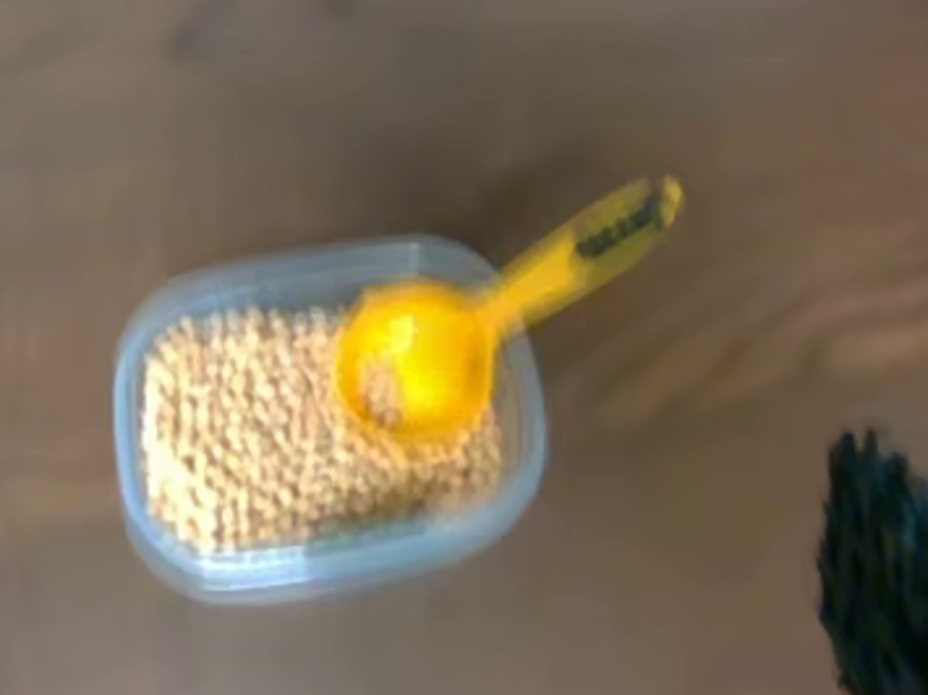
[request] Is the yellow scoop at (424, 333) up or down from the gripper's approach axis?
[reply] Down.
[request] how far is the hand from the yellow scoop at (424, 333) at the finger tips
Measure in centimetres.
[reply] 24 cm.
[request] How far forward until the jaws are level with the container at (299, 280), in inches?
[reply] 10 in.
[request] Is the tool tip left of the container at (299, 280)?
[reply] No.
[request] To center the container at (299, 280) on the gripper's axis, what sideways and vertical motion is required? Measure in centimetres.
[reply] Left by 3 cm and down by 9 cm.
